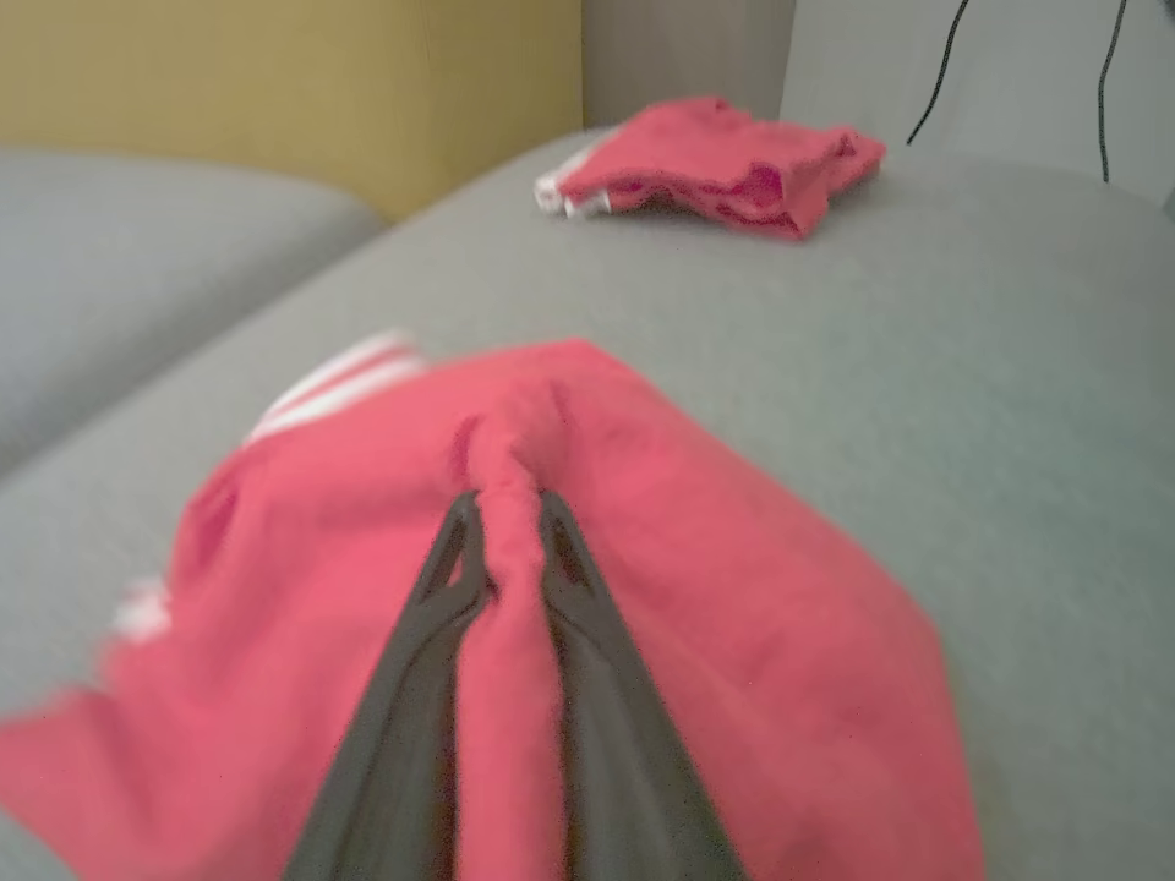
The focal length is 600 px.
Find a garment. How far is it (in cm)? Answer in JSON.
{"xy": [757, 173], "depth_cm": 31.4}
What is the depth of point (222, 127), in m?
0.71
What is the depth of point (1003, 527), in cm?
18.6
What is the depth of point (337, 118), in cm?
61.1
